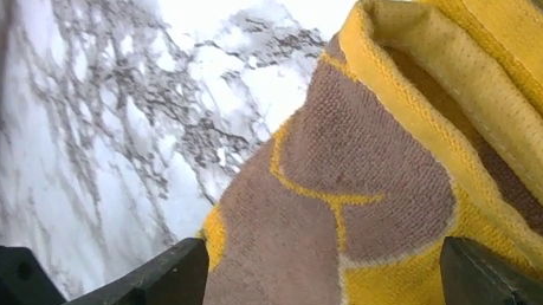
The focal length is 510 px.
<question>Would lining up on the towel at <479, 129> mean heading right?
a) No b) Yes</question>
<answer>b</answer>
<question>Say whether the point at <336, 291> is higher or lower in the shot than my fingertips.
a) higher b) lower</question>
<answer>b</answer>
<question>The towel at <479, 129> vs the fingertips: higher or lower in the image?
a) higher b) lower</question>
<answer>a</answer>
